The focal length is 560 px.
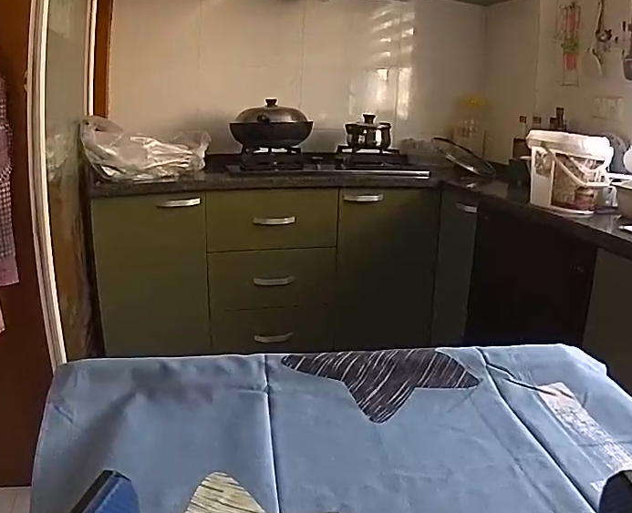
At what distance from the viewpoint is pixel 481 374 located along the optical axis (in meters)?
0.628

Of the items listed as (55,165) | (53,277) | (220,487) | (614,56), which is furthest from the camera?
(614,56)

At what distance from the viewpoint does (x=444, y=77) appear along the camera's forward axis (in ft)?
8.296

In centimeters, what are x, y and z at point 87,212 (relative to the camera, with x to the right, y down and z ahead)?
(-79.7, -16.7, 184.1)

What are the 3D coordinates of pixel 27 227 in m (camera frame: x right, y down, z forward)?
(-0.695, -0.086, 1.227)

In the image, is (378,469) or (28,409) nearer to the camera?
(378,469)

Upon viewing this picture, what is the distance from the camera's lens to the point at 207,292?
1969 mm

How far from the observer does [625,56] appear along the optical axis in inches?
68.68

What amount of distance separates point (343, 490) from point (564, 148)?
49.01 inches

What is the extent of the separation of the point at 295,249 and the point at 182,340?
0.524 m

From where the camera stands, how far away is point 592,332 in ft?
4.160

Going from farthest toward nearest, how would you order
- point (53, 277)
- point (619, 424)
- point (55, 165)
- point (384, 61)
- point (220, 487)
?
1. point (384, 61)
2. point (55, 165)
3. point (53, 277)
4. point (619, 424)
5. point (220, 487)

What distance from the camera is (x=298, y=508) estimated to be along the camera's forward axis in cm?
42.0

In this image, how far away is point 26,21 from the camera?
44.39 inches

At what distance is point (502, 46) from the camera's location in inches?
93.51

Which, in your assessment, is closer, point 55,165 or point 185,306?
point 55,165

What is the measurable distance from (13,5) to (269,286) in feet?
4.224

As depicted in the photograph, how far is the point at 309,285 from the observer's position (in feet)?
6.729

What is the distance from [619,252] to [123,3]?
2.097 metres

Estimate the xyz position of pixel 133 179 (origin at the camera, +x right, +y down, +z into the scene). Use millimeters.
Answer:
(-623, -273, 1839)

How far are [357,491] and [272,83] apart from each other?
7.047 ft

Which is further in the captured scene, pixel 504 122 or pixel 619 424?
pixel 504 122

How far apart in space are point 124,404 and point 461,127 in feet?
7.607
